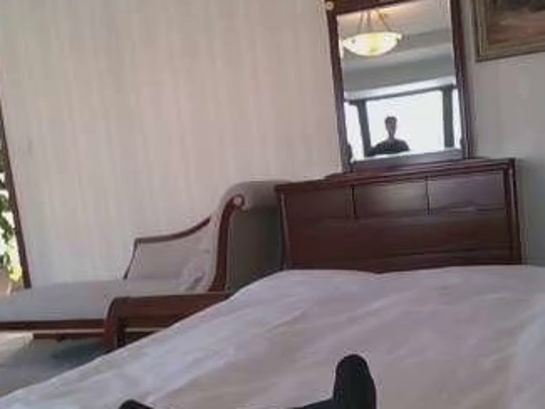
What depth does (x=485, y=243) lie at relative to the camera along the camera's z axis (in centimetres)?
291.7

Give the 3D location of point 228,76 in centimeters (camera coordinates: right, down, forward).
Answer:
(-24.3, -72.5, 391.8)

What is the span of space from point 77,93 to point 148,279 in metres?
1.29

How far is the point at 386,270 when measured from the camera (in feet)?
10.14

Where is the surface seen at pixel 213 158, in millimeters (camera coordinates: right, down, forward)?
(-341, -263, 3991)

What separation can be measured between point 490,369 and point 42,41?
4.24 m

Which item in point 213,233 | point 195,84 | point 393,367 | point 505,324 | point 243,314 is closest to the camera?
point 393,367

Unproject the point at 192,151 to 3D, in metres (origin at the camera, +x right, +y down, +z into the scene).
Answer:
(-0.474, -0.305, 4.044)

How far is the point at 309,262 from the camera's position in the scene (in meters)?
3.26

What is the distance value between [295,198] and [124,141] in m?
1.43

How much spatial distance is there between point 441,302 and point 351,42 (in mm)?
2692

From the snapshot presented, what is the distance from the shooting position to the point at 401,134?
3502 mm

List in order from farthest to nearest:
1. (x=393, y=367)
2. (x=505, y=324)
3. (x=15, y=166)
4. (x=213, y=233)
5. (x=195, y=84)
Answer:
(x=15, y=166), (x=195, y=84), (x=213, y=233), (x=505, y=324), (x=393, y=367)

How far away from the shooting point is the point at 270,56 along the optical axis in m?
3.81

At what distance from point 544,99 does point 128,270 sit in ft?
8.54

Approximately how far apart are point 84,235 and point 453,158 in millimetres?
2425

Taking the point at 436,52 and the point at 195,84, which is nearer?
the point at 436,52

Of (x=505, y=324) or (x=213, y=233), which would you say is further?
(x=213, y=233)

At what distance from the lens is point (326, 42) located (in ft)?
12.07

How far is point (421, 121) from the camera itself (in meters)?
3.46

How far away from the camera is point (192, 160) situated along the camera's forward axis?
4049mm

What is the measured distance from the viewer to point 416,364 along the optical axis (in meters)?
0.76
